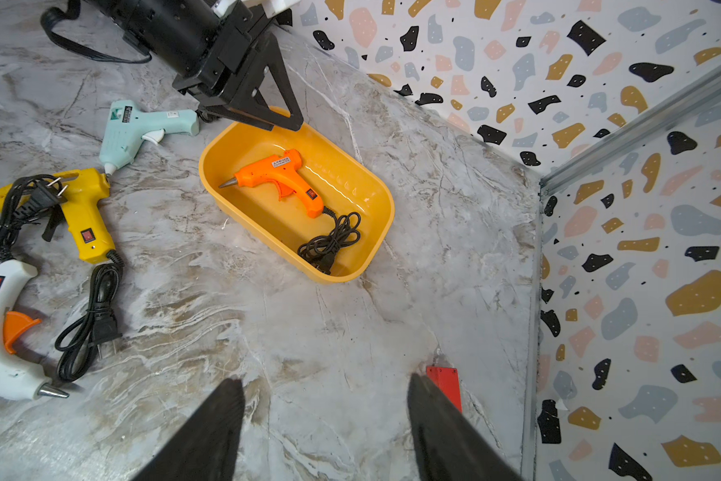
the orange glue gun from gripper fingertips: 35 cm
